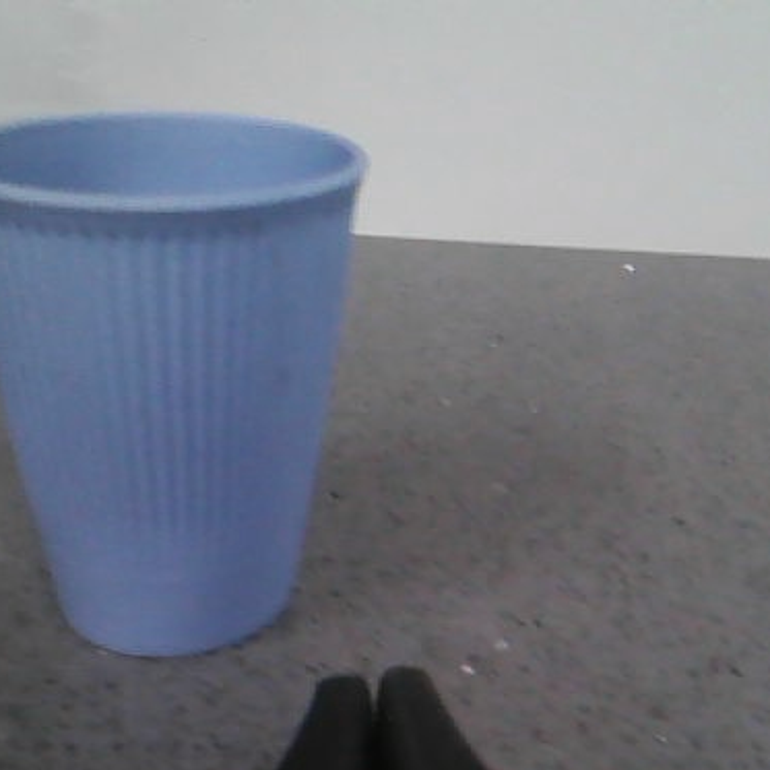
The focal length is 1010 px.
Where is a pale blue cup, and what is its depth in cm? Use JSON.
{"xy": [151, 370], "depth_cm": 19.0}
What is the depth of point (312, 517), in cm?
28.8
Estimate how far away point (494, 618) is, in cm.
25.1
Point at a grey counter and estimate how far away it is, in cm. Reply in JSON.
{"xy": [638, 515], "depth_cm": 30.1}
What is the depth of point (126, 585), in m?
0.218
